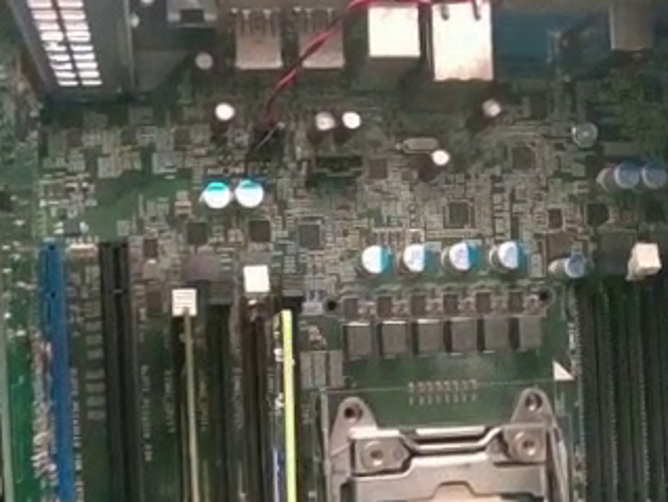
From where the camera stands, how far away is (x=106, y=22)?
0.634ft

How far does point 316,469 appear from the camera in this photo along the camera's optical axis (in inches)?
9.52

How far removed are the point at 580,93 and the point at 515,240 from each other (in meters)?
0.052

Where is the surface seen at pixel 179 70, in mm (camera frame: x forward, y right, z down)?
(251, -46, -53)

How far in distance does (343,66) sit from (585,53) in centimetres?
7.7

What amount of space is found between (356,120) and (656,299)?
0.356ft

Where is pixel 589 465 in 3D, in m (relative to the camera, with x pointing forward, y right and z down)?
(0.260, 0.078, 0.066)

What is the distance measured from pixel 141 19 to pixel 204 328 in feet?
0.291

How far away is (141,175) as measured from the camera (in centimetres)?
24.5

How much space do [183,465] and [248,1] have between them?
0.428ft

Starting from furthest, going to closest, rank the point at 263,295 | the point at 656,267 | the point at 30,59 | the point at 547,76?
the point at 547,76 > the point at 656,267 > the point at 263,295 > the point at 30,59

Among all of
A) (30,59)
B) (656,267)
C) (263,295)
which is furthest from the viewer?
(656,267)

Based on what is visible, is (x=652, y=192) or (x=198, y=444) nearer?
(x=198, y=444)

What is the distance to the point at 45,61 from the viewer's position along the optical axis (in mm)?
212

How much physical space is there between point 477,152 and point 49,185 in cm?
12.9

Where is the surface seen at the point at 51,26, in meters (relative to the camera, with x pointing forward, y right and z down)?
(0.192, -0.065, -0.051)

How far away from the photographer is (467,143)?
266 millimetres

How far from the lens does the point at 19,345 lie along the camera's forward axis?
0.178 meters

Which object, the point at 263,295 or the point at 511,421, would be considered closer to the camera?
the point at 263,295

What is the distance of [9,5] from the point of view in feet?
0.580

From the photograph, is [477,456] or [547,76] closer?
[477,456]

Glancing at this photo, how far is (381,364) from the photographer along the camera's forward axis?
25.1 centimetres

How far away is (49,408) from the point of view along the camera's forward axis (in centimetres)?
21.0
